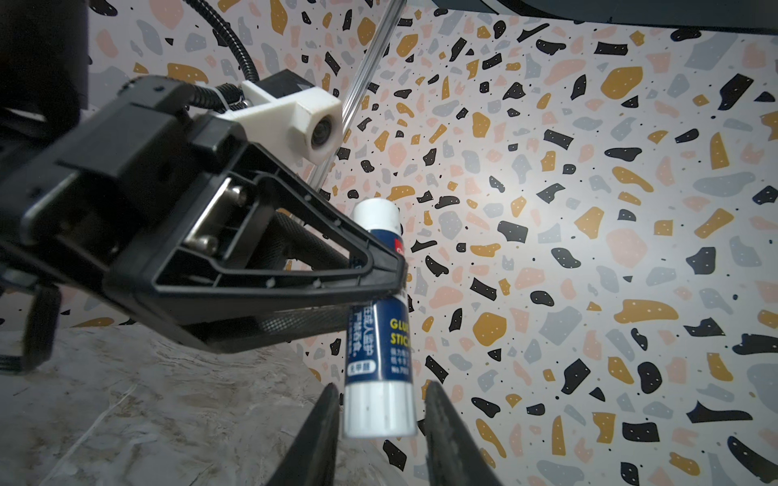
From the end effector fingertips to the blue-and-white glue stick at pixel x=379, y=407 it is 0.7 centimetres.
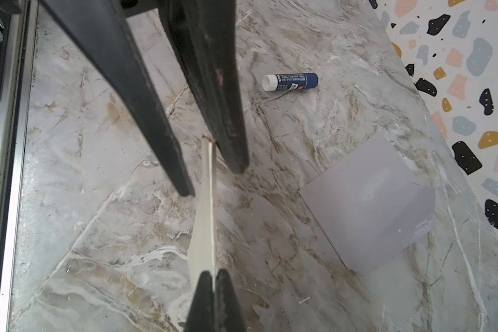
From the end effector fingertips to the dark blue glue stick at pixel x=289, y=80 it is 38.5 centimetres.
